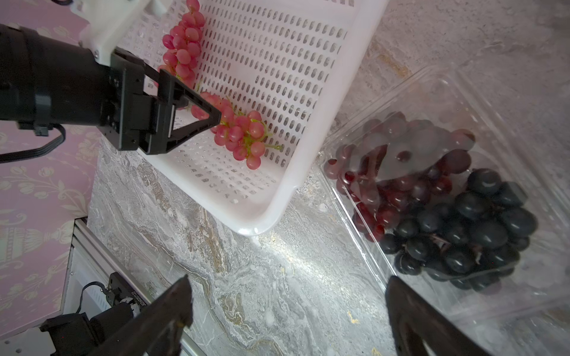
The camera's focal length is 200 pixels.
Is the target, the container at (434, 105), left or right of where the fingers are?
A. left
B. right
Answer: B. right
How deep is the container at (434, 105) relative to the fingertips, in the gripper's pointing direction?
A. 23.6 centimeters
B. 14.9 centimeters
C. 5.9 centimeters
D. 9.4 centimeters
Answer: B. 14.9 centimeters
Along the tool's up/down axis, how far is the white basket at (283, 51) from the gripper's pointing line?
A. 10.6 centimeters down
B. 10.6 centimeters up
Answer: B. 10.6 centimeters up
How far is the white basket in front of your fingers, counting only the direction they point?
A. 5.4 centimeters
B. 11.4 centimeters
C. 50.7 centimeters
D. 24.1 centimeters
Answer: D. 24.1 centimeters
